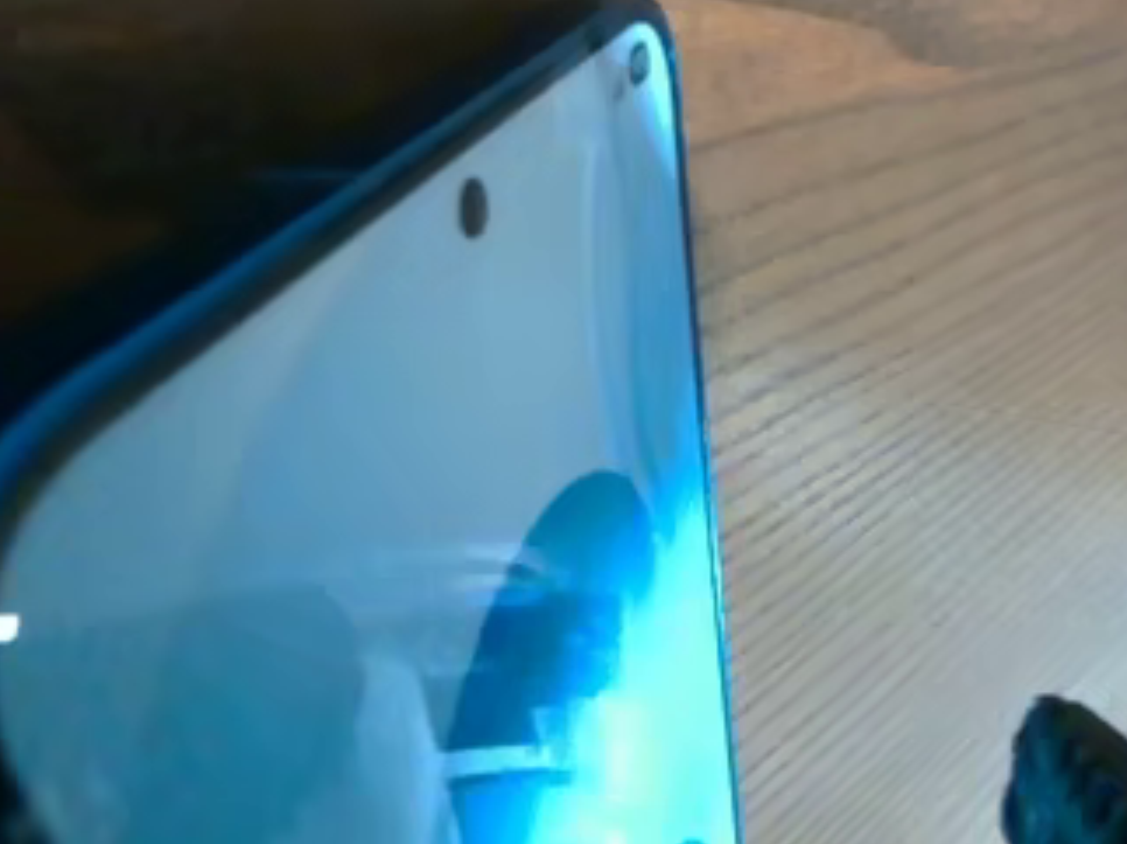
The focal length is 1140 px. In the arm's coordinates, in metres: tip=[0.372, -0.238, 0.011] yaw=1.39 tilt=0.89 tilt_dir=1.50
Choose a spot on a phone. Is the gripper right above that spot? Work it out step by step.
Phone: pixel (250, 653)
Spot straight below the gripper: (630, 730)
Offset right in the picture: about -0.033 m
Offset up in the picture: about 0.027 m
Picture right, in the arm's axes = (cos(yaw), sin(yaw)) = (cos(1.39), sin(1.39)) = (0.180, 0.984)
Picture up, in the arm's axes = (-sin(yaw), cos(yaw)) = (-0.984, 0.180)
Move = offset right * picture right + offset up * picture up = -0.033 * (0.180, 0.984) + 0.027 * (-0.984, 0.180) = (-0.033, -0.028) m
New position = tip + move = (0.372, -0.238) + (-0.033, -0.028) = (0.339, -0.266) m
Distance to move = sqrt((-0.033)^2 + (-0.028)^2) = 0.043 m
Lined up (within 0.02 m)? 0.043 >= 0.02, so no
